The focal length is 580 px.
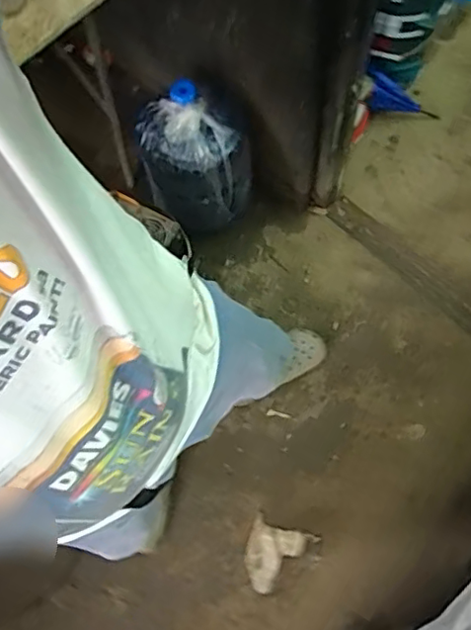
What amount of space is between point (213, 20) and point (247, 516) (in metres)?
1.134

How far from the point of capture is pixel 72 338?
329 mm

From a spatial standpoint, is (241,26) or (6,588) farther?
(6,588)

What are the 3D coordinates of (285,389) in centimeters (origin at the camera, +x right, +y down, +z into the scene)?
(13.1, 19.1, 150.1)

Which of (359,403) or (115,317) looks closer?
(115,317)

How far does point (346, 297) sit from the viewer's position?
1.564 meters

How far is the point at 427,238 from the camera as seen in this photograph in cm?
160.6

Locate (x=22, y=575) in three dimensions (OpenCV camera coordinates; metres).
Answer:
(-0.501, 0.610, 1.408)

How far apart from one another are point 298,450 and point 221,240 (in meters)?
0.628

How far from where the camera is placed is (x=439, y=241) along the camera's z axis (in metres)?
1.599

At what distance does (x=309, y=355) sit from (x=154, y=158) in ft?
2.001

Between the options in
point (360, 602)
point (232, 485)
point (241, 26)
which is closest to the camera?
point (241, 26)

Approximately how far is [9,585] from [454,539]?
41.30 inches

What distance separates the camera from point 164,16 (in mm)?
1257

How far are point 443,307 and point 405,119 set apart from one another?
1.864ft

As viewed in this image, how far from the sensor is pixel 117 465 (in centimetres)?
45.2

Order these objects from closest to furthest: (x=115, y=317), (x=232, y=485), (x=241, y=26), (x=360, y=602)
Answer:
(x=115, y=317), (x=241, y=26), (x=360, y=602), (x=232, y=485)

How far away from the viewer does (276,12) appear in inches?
41.74

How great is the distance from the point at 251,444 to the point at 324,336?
1.118ft

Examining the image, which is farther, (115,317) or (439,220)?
(439,220)

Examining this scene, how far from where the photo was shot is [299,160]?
1493 mm

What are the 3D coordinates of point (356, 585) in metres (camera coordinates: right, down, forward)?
(0.276, 0.609, 1.324)

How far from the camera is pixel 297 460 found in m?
1.454
